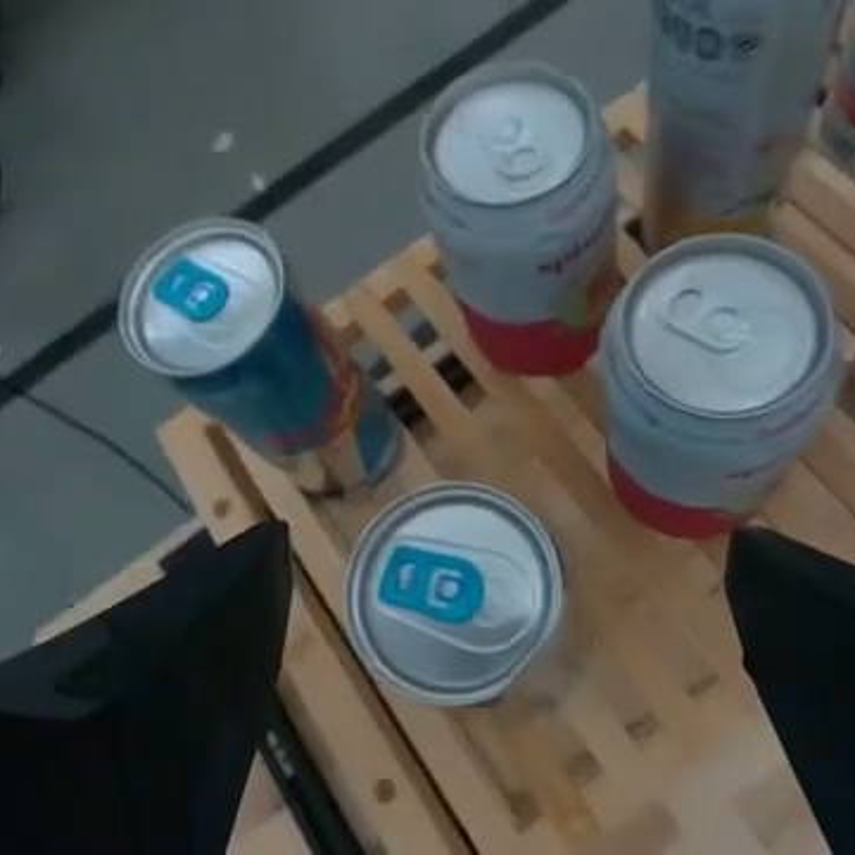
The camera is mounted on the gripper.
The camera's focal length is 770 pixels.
**A speaker who always confuses left and right asks for 'the left one' of the silver can at <457, 573> and the blue-topped can at <219, 328> in this picture. Which do they actually want, the blue-topped can at <219, 328> or the silver can at <457, 573>?**
the silver can

**In a horizontally mirrored copy of this shot, the silver can at <457, 573> sits on which side of the blue-topped can at <219, 328>, right or left?**
left

